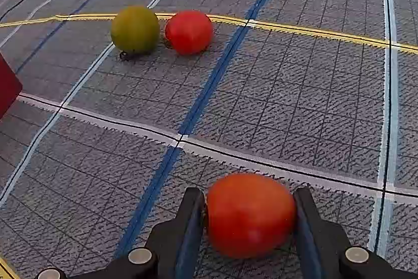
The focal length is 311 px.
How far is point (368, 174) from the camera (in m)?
0.133
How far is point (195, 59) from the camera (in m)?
0.201
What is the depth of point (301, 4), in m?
0.232
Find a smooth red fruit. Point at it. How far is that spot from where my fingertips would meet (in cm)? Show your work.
Where the fingertips would meet: pixel (249, 202), depth ≈ 12.9 cm
Smooth red fruit: pixel (251, 214), depth ≈ 9.6 cm
Forward = object depth − fingertip depth = 9.6 − 12.9 = -3.3 cm
Right of the fingertips ≈ 0.0 cm
Down from the fingertips ≈ -0.5 cm
Straight-line distance = √(forward² + right² + down²) = √((-3.3)² + 0.0² + (-0.5)²) = 3.3 cm
